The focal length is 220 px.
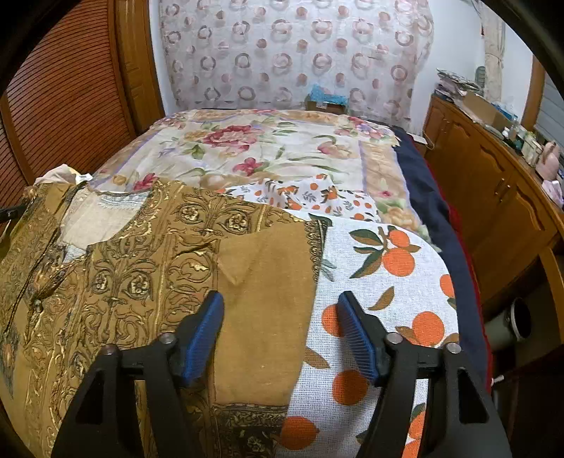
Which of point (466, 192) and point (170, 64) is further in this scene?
point (170, 64)

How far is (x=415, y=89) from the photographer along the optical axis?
1.149 metres

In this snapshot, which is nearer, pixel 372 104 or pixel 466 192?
pixel 466 192

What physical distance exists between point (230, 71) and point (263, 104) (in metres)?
0.380

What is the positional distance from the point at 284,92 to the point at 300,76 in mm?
172

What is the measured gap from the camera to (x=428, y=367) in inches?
2.44

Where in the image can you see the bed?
[282,140]

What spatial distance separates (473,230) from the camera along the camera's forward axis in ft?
2.904

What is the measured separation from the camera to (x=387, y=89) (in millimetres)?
1207

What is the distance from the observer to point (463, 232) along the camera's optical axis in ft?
3.215

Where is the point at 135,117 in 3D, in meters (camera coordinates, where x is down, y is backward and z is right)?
(-0.742, -0.989, -0.895)

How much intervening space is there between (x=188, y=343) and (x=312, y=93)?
1700 millimetres

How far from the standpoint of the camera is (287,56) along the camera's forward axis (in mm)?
1166

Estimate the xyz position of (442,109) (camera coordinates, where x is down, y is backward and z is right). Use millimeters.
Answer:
(-899, -1046, 1107)

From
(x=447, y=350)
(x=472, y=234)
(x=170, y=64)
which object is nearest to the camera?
(x=447, y=350)

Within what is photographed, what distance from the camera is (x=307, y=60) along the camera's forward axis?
3.833 ft

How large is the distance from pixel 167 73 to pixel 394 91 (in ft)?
5.846

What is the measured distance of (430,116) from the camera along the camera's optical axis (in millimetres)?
1222
